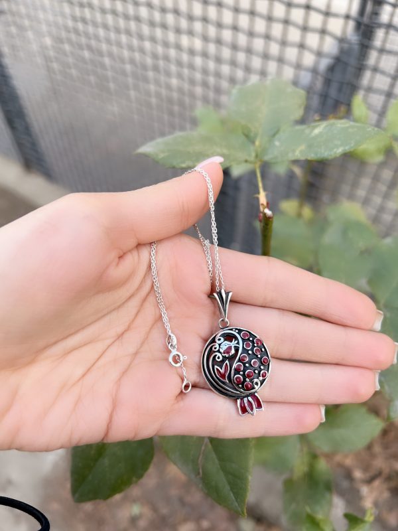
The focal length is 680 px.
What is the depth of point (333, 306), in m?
0.274
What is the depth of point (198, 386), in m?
0.276
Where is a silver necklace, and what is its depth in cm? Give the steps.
Pixel: (224, 347)
Endpoints: (186, 172), (244, 413)
Size in pixels = sqrt((244 - 186)^2 + (413 - 172)^2) = 248 px
Real size ≈ 9.7 cm
Depth = focal length * real size / size in pixels = 680 * 9.7 / 248 = 26.6 cm
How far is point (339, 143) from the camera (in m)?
0.231
